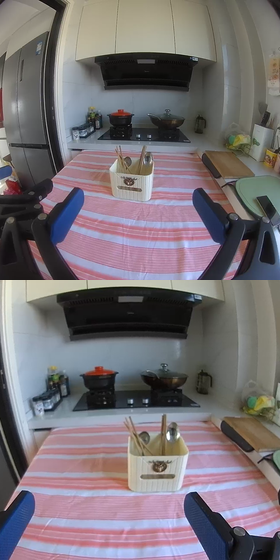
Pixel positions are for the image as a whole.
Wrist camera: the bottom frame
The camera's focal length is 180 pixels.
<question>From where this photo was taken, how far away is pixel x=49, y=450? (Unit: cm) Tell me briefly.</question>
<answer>Pixel x=49, y=450 lies at roughly 66 cm from the camera.</answer>
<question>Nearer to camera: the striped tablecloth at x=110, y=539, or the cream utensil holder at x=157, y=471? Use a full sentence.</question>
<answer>Checking the striped tablecloth at x=110, y=539 against the cream utensil holder at x=157, y=471, the one with less depth is the striped tablecloth.</answer>
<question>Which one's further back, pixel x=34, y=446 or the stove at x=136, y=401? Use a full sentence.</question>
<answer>Depth comparison of pixel x=34, y=446 and the stove at x=136, y=401: the farther is the stove at x=136, y=401.</answer>
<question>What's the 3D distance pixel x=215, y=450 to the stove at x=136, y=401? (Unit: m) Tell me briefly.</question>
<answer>Pixel x=215, y=450 and the stove at x=136, y=401 are 0.59 m apart.</answer>
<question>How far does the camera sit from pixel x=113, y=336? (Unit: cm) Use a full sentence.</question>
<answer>Seen from the camera, pixel x=113, y=336 lies at a depth of 120 cm.</answer>
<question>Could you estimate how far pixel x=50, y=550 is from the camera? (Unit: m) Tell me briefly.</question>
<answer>Pixel x=50, y=550 appears at a camera distance of 0.28 m.</answer>
